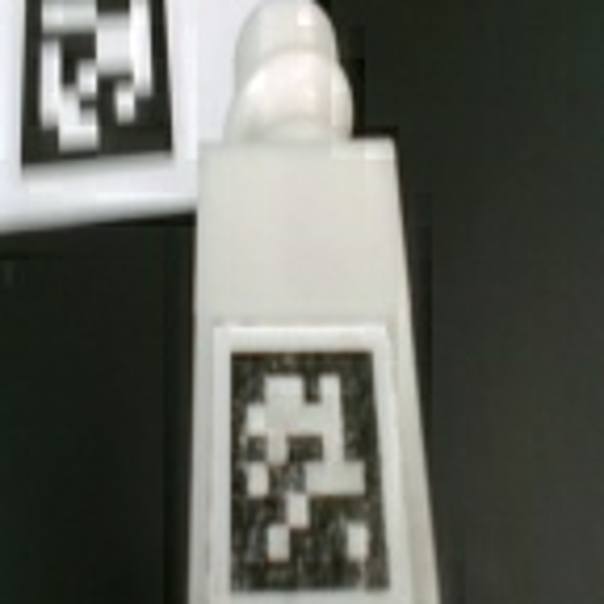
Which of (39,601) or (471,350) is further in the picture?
(471,350)

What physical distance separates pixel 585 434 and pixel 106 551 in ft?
0.464

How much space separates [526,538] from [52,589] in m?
0.131

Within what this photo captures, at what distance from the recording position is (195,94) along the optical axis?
0.226 m

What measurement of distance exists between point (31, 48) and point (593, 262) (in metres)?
0.192

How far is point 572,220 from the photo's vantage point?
228mm

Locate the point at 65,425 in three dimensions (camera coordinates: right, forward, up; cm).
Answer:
(-6.7, 18.3, -2.0)

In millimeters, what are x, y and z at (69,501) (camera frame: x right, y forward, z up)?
(-63, 177, -31)

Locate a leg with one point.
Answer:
[299,354]

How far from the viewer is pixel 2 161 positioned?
20.8cm

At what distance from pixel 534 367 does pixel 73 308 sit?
0.141 meters

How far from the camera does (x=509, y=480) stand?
7.71 inches

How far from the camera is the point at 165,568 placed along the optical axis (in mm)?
175

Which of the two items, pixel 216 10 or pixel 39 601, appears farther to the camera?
pixel 216 10

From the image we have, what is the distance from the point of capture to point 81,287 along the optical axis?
0.648ft

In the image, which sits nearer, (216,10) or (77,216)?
(77,216)

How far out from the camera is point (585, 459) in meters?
0.201

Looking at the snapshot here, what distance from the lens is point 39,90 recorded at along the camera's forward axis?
0.218 metres
